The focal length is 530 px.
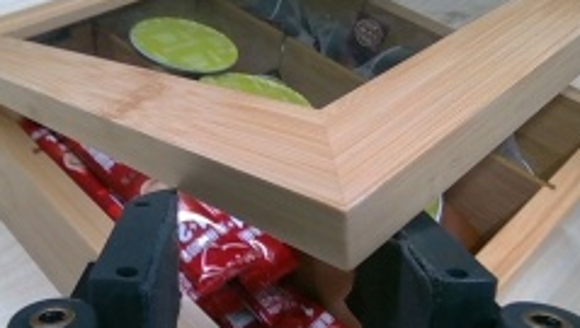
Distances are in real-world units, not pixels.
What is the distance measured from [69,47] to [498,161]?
0.20 meters

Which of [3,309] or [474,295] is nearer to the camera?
[474,295]

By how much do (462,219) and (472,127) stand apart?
0.17 m

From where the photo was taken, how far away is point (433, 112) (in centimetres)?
9.5

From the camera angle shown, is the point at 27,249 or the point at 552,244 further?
the point at 552,244

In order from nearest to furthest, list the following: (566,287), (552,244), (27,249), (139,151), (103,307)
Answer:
1. (103,307)
2. (139,151)
3. (27,249)
4. (566,287)
5. (552,244)

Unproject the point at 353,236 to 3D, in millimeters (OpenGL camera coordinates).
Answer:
(9, -10, -76)

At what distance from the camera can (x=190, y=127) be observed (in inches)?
3.79

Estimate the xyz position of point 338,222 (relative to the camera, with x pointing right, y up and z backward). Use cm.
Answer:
(0.7, -0.8, -7.5)

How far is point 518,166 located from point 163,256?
183mm

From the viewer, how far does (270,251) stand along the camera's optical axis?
197 mm

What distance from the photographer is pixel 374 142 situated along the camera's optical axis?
87 mm

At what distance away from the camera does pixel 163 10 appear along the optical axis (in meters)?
0.28

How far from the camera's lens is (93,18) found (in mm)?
260

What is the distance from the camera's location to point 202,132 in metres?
0.09

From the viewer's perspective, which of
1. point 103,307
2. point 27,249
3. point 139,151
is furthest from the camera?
point 27,249

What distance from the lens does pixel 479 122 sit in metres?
0.10

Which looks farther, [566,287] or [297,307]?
[566,287]

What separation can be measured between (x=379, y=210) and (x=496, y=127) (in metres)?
0.04

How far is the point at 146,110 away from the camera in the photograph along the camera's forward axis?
0.11 m

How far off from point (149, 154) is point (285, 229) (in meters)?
0.03

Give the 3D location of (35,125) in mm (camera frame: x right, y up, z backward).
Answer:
(-123, 19, -244)

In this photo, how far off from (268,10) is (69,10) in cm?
10.6
